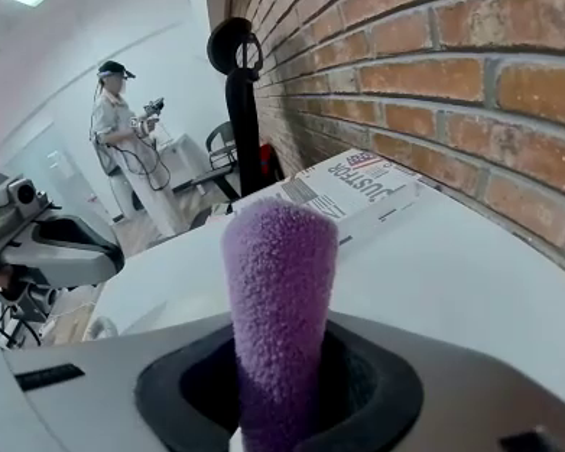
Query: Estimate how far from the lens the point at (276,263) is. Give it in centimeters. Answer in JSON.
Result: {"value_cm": 6.8}
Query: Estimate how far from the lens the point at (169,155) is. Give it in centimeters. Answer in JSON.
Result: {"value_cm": 280.2}
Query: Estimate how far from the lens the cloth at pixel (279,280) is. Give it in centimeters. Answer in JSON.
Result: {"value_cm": 6.7}
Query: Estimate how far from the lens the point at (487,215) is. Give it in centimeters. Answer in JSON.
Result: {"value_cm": 21.1}
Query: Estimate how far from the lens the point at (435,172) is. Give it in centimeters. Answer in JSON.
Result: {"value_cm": 27.1}
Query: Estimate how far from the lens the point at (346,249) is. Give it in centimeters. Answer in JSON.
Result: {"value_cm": 26.3}
